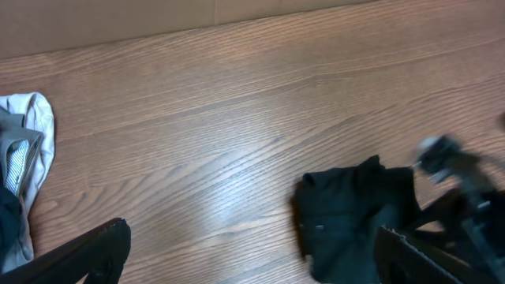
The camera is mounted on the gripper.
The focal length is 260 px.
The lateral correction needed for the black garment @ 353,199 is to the right.
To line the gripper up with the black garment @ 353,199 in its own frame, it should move 17 cm right and 20 cm down.
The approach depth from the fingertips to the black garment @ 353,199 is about 27 cm.
